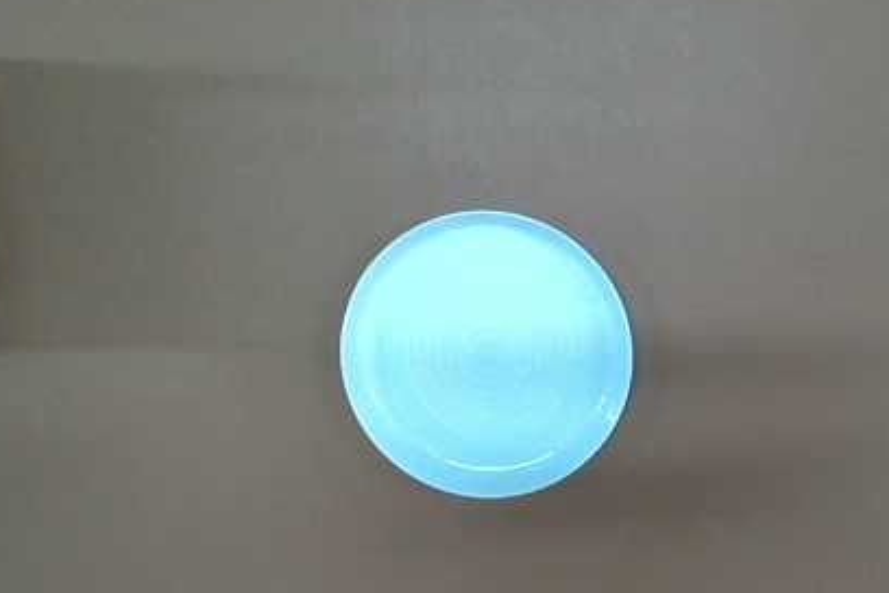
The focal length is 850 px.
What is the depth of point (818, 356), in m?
0.55
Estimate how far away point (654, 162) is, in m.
0.53
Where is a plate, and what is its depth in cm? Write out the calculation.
Location: (486, 345)
Opposite edges: (341, 354), (630, 354)
Span in the image = 630 - 341 = 289 px
Actual span ≈ 18.8 cm
Distance from the camera = focal length × actual span / span in the image = 850 × 18.8 / 289 = 55.3 cm
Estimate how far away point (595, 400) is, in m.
0.56
